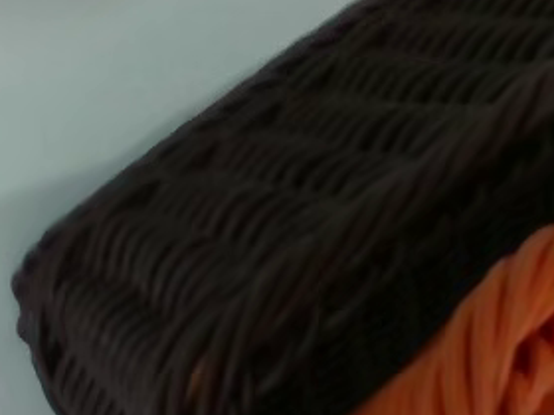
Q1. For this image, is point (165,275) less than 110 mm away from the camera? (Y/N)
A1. N

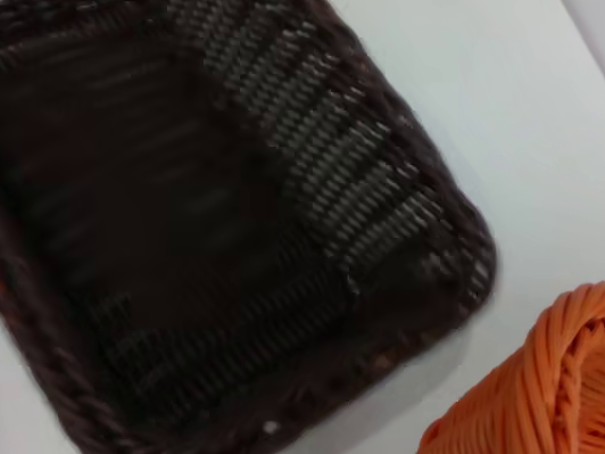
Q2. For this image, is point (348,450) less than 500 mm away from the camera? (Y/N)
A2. Y

